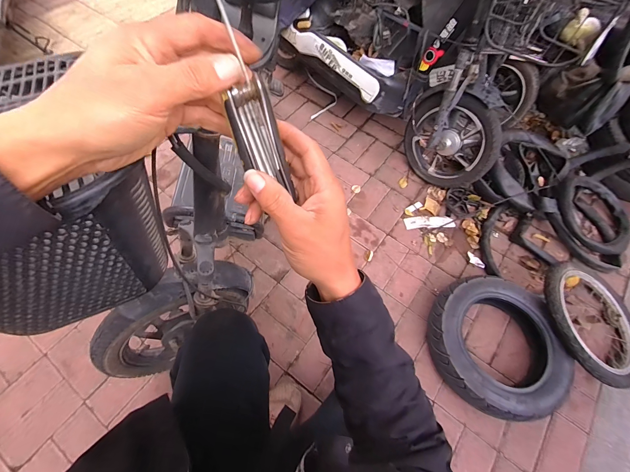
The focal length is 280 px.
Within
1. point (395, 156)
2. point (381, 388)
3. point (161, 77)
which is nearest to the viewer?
point (161, 77)

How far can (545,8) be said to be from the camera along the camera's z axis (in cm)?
74.2

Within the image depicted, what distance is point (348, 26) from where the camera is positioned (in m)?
1.012

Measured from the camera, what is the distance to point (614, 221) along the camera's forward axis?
3.472 feet

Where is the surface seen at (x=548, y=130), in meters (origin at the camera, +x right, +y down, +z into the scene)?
(1.058, -0.479, 1.274)

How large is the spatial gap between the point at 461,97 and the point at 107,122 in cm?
105.1

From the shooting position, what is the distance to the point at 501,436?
80.2 cm

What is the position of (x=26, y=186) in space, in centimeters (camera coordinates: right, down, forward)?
(-18.4, -3.1, 17.8)

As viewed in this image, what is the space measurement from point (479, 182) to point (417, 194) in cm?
23.6

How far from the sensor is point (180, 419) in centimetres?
44.7

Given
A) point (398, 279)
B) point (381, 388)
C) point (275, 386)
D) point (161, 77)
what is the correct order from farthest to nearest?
point (398, 279) → point (275, 386) → point (381, 388) → point (161, 77)

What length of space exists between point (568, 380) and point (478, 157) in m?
0.723

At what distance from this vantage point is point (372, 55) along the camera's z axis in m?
1.125

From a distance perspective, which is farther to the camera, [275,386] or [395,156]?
[395,156]

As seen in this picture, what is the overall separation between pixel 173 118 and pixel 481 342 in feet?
3.492

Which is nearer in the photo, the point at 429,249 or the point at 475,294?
the point at 475,294

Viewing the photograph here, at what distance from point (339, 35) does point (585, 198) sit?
1166mm

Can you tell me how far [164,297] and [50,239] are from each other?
0.337 metres

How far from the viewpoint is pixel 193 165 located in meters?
0.404

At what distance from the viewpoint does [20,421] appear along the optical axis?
74.6 cm

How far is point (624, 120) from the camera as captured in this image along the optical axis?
109.4cm

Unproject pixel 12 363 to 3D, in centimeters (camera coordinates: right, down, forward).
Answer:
(-86.2, 36.4, 80.0)

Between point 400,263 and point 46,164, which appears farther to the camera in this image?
point 400,263
